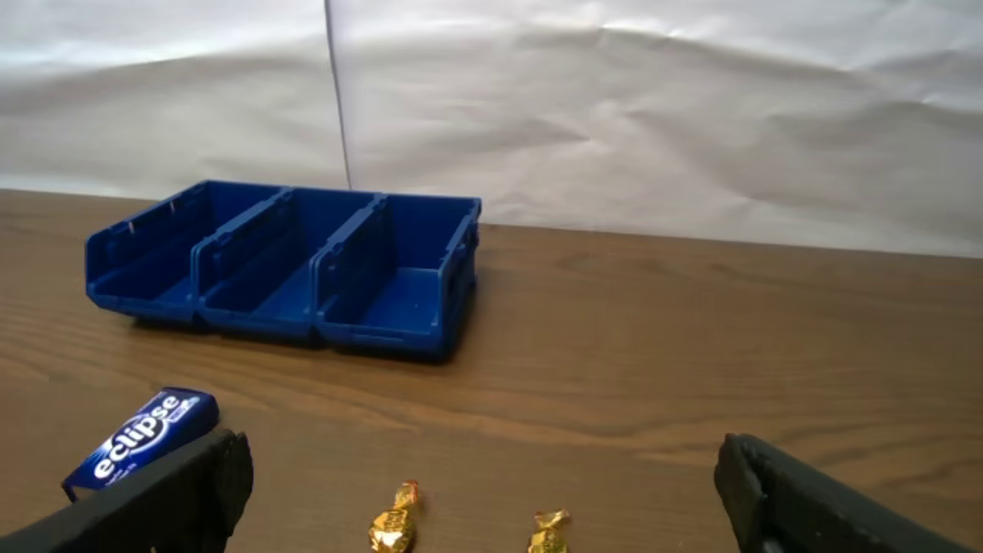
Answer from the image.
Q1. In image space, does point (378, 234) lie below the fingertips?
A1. no

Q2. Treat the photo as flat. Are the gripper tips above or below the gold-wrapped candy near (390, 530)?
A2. above

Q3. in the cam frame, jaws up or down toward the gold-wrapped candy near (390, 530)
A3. down

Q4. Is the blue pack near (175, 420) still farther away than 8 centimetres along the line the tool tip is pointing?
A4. yes

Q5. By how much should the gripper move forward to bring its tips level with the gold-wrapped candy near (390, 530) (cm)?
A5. roughly 9.3 centimetres

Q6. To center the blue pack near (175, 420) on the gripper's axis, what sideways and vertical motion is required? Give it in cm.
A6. left 19.0 centimetres, then down 14.1 centimetres

